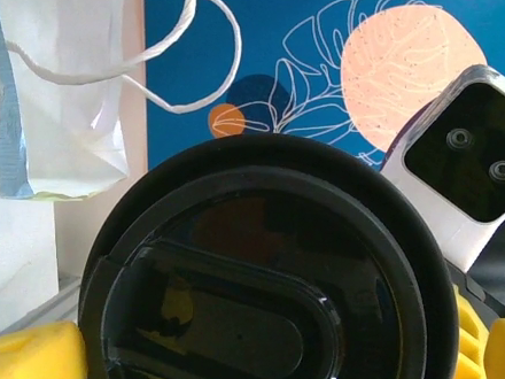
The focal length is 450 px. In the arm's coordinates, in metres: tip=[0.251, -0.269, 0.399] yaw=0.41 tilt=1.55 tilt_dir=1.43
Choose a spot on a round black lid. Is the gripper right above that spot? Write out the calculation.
Round black lid: pixel (265, 325)
Spot straight below the gripper: (284, 343)
Gap right in the picture: about -0.006 m
Gap up in the picture: about 0.003 m
Picture right, in the arm's axes = (cos(yaw), sin(yaw)) = (cos(0.41), sin(0.41)) = (0.917, 0.399)
Picture up, in the arm's axes = (-sin(yaw), cos(yaw)) = (-0.399, 0.917)
Move = gap right * picture right + gap up * picture up = -0.006 * (0.917, 0.399) + 0.003 * (-0.399, 0.917) = (-0.007, 0.000) m
Goal = tip + move = (0.251, -0.269) + (-0.007, 0.000) = (0.244, -0.269) m
Distance to move = sqrt((-0.007)^2 + 0.000^2) = 0.007 m
Lined up (within 0.02 m)? 0.007 < 0.02, so yes
